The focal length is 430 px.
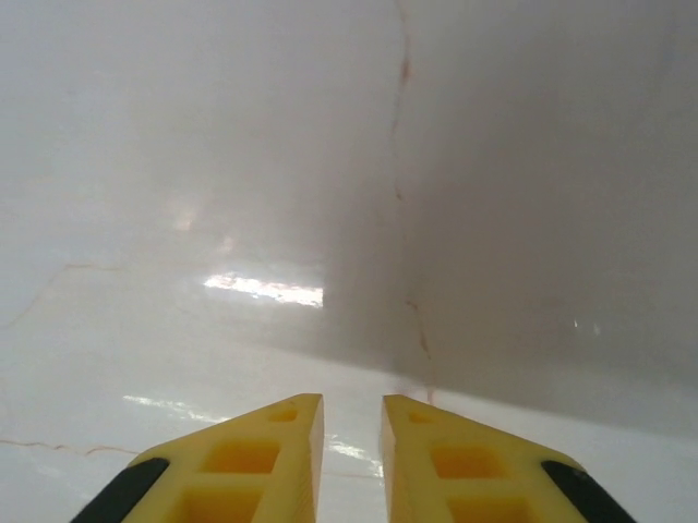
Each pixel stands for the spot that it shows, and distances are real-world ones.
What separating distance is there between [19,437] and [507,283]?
0.581ft

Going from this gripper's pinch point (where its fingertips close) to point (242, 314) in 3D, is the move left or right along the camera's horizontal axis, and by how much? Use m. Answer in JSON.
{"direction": "left", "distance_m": 0.028}

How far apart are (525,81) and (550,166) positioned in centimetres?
1.6

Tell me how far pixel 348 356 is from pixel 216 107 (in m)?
0.064

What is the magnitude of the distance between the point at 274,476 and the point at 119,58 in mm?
89

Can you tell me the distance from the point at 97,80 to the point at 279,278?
0.060 meters

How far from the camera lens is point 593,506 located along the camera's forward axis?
54 millimetres

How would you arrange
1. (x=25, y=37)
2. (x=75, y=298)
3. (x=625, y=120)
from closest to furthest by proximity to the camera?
(x=625, y=120)
(x=25, y=37)
(x=75, y=298)

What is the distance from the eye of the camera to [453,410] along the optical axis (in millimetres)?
102

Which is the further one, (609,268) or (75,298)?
(75,298)

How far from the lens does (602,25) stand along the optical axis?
0.224 feet

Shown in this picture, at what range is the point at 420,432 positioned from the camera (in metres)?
0.073

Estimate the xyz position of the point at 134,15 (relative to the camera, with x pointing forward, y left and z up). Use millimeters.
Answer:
(87, 43, 50)

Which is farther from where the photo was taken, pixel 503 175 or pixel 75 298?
pixel 75 298

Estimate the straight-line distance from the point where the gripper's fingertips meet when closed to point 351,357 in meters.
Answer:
0.014

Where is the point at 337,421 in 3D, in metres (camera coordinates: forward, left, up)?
(0.113, 0.002, -0.042)

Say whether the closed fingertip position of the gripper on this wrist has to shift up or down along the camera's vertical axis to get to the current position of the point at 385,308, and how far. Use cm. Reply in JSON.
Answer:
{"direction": "up", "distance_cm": 2.3}

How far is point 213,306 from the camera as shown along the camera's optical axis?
4.30 inches

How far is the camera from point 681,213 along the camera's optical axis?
0.246 ft

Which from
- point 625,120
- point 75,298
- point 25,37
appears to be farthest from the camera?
point 75,298

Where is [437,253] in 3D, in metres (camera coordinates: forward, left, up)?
(0.089, -0.019, 0.002)

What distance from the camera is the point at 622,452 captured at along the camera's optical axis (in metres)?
0.095

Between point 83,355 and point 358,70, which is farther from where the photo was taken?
point 83,355

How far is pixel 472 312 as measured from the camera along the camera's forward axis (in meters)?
0.092

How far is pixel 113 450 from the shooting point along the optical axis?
14.3 centimetres

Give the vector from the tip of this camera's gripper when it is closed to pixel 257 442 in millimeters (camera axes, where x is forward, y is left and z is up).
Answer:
(-23, 16, 3)

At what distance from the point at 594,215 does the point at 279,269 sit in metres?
0.066
